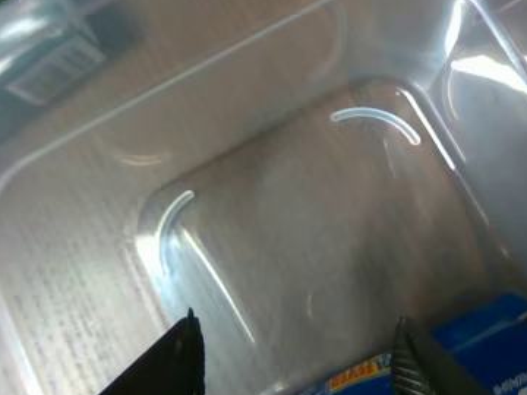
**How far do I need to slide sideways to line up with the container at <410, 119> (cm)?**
Right 3.9 cm

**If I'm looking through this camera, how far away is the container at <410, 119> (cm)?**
Approx. 16.5 cm

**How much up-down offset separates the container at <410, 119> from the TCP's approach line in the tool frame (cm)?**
Up 2.2 cm

